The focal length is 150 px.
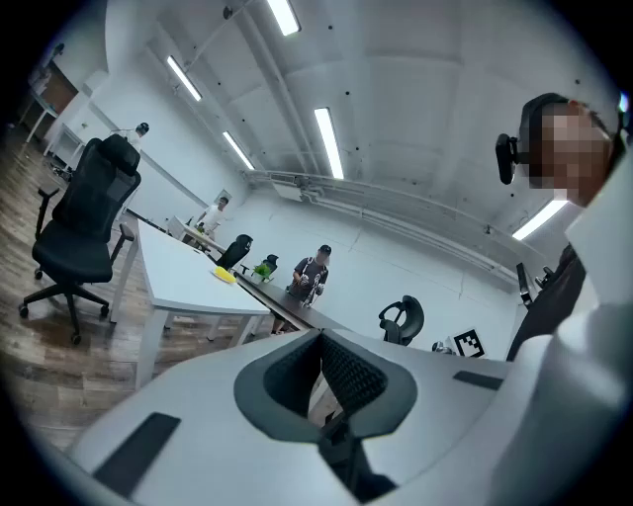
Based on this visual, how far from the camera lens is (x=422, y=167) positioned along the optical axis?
7.500 ft

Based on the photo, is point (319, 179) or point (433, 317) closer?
point (433, 317)

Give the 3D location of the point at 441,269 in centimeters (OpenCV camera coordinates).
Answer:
(248.9, 29.5, 255.8)

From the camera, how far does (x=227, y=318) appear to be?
1820 mm

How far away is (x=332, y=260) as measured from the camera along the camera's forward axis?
3.29 metres

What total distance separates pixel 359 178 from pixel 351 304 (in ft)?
9.53

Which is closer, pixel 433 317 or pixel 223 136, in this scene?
pixel 433 317

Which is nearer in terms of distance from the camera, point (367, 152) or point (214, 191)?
point (367, 152)

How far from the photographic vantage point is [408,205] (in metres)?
2.79

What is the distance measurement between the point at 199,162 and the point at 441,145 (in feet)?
19.28

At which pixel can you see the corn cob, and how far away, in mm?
(226, 276), 807 mm

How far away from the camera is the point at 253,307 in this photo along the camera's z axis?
2.329 ft

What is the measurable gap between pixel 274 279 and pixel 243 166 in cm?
385.2

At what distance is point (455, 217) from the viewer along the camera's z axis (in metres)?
2.35

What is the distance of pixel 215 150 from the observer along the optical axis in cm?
352.2

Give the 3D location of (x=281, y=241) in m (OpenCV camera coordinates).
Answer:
(-1.012, -0.352, 3.877)

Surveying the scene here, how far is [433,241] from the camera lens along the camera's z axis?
2472mm

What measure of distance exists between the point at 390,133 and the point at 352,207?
1559mm
